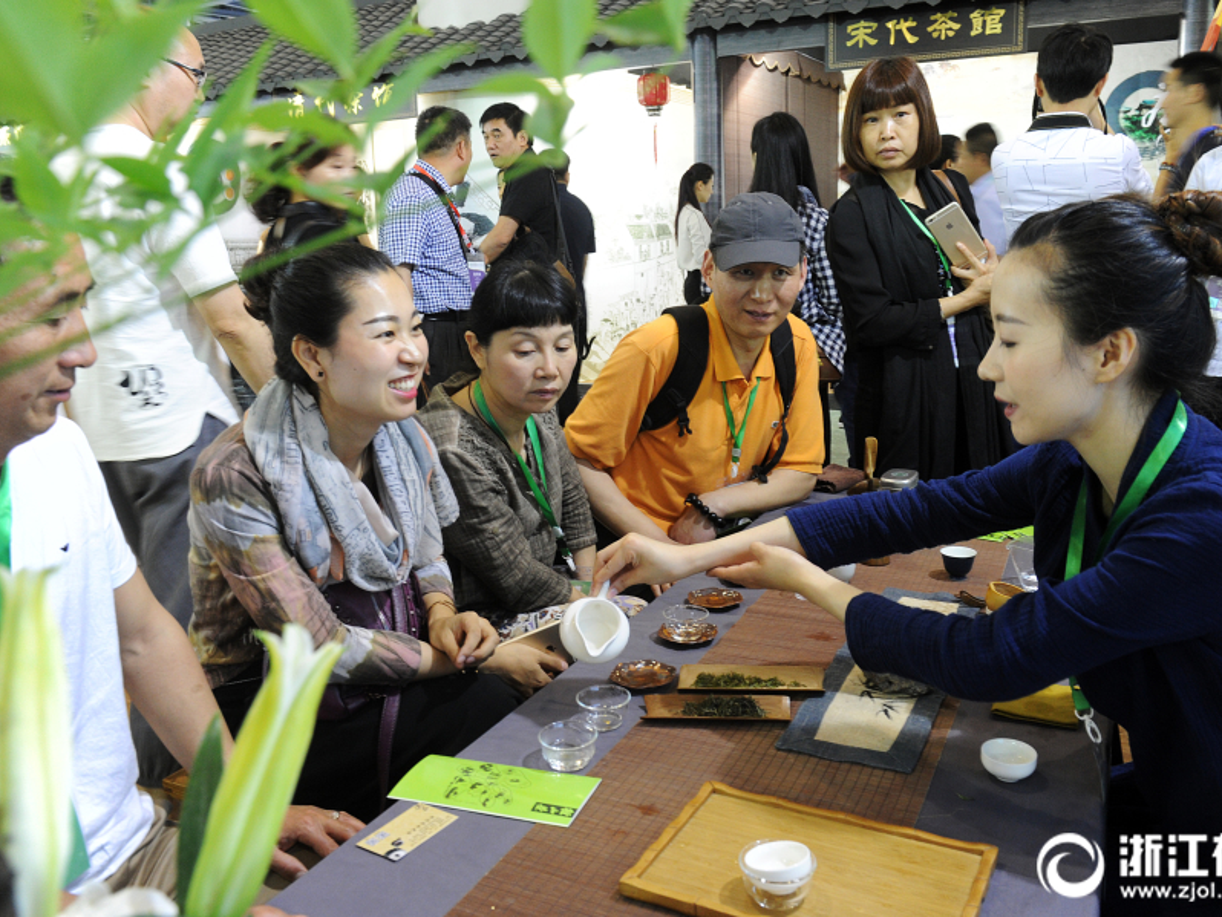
Input: How far away from the viewer does the woman holding smartphone at pixel (908,290) sit? No need to be exact.
Output: 282 cm
Input: Which is nearer to us in this shot, the gray baseball cap at pixel (757,233) or the wooden tea tray at pixel (680,700)?
Output: The wooden tea tray
Input: what depth is the green lanyard at pixel (1114,524) at
No need to be exact.
Output: 151 cm
Input: Estimate how far from the lens the gray knit scarf at pixel (336,496) is. No need to be exact.
Output: 186 cm
